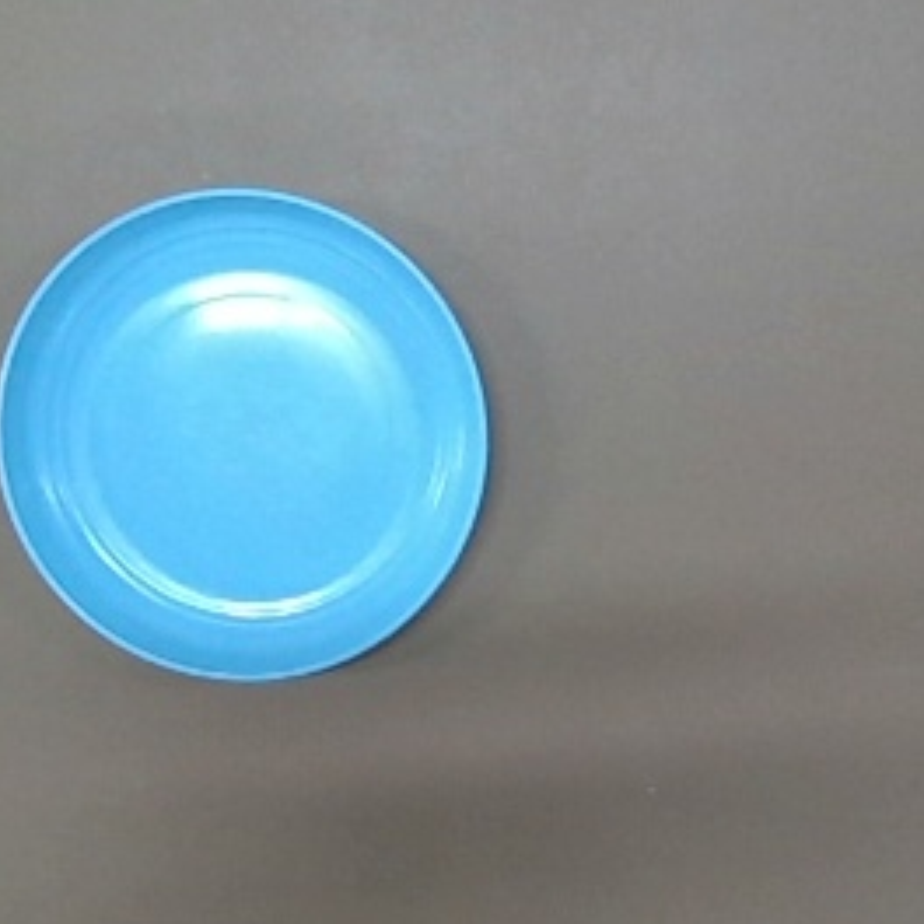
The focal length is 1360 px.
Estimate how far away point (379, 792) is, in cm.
58.8
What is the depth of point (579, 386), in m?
0.565
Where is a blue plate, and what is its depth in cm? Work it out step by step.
Position in the image: (243, 428)
Edges: (241, 190), (241, 680)
Size in the image = 680 - 190 = 490 px
Physical size ~ 19.8 cm
Depth = focal length * physical size / size in the image = 1360 * 19.8 / 490 = 55.0 cm
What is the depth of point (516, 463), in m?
0.569
